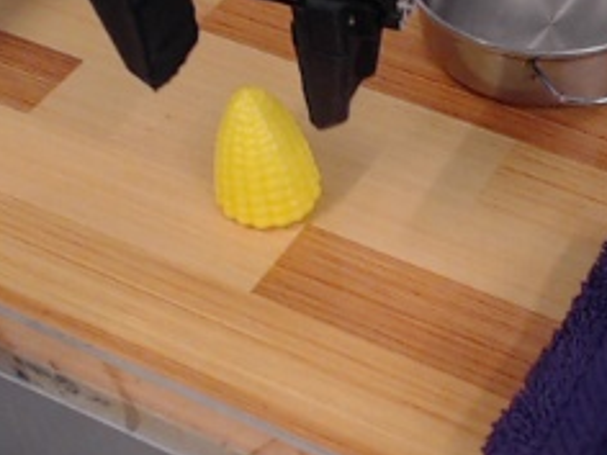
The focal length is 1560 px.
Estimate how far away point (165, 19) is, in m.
0.446
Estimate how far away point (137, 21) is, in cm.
43.1
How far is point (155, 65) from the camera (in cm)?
44.7
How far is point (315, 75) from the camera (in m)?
0.416
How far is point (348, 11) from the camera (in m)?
0.399
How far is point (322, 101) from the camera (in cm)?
42.4
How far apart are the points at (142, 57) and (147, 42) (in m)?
0.005
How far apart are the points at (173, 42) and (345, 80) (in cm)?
6.7
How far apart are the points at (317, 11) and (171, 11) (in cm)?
7.0
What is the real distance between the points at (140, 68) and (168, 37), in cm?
1.3
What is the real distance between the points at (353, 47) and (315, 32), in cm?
1.1
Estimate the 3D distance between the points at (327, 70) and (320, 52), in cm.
0.6
